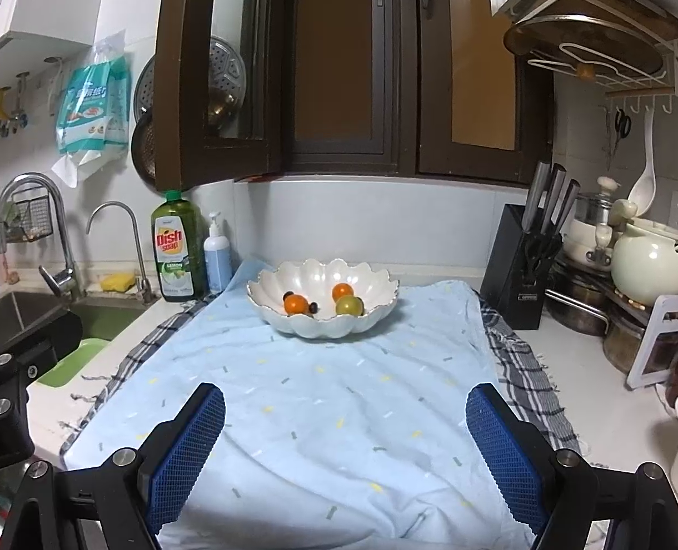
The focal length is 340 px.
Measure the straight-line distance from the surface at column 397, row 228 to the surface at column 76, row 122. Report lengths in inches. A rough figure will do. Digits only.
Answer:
34
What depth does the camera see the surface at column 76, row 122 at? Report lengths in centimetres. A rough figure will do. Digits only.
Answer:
61
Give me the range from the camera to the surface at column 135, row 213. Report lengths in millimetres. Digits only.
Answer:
777
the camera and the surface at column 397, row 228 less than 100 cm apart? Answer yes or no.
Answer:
yes
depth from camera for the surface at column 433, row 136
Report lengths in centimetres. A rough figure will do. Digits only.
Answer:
74
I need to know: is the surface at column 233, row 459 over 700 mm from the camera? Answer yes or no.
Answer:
no
